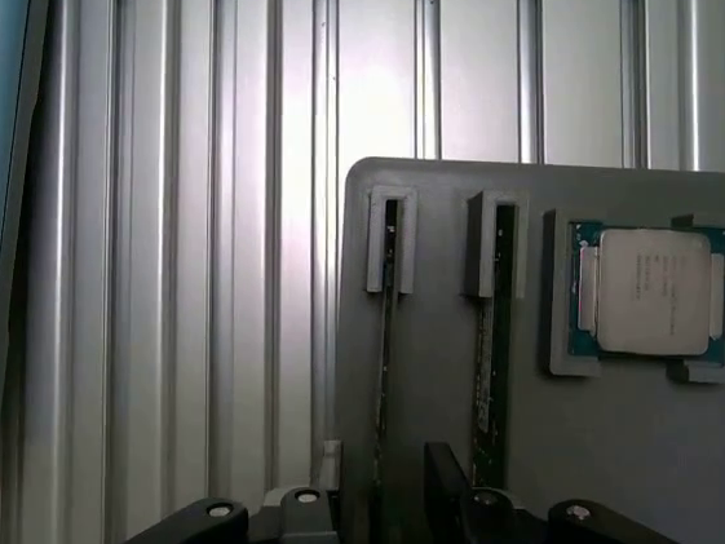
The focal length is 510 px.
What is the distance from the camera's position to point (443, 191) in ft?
0.619

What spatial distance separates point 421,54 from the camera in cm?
19.9

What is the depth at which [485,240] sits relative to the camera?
167 mm

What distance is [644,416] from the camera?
18.7 cm

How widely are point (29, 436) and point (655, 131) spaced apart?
0.875 ft

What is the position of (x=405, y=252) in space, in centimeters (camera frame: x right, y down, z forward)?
(1.4, -0.6, 16.5)

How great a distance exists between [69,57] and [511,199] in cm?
17.6

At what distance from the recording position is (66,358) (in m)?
0.191

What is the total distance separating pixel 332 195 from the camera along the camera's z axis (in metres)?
0.194

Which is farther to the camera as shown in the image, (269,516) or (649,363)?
(649,363)

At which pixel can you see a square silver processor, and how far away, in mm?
[650, 292], 174 mm

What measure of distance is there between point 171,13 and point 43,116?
0.064m

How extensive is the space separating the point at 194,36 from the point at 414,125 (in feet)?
0.306

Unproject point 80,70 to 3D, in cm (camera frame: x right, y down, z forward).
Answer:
(-11.1, -7.9, 19.4)

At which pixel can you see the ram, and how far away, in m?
(385,363), 0.177 m

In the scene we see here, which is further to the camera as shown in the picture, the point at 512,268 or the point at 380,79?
the point at 380,79

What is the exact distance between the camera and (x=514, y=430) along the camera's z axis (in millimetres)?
186

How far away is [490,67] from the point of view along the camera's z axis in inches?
7.72

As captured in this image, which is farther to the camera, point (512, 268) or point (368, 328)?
point (368, 328)
